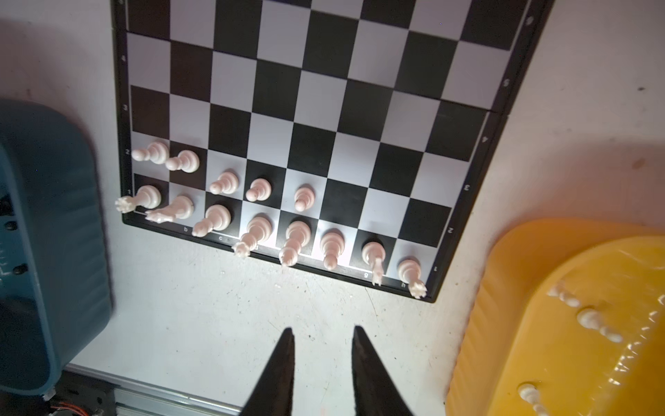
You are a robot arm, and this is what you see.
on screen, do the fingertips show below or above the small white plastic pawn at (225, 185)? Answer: Below
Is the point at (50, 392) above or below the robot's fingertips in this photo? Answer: Below
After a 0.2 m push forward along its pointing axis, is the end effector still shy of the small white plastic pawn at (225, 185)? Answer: No
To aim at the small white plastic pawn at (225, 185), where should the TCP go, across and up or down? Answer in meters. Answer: Left: 0.069 m; up: 0.023 m
